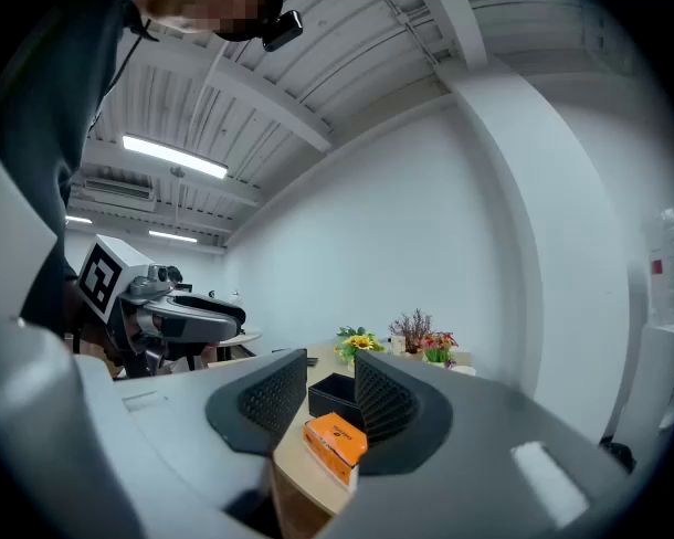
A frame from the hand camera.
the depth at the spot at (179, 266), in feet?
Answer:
It's roughly 12.3 feet from the lens.
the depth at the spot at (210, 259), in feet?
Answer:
It's roughly 14.5 feet from the lens.
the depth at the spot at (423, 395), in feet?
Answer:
It's roughly 0.2 feet from the lens.
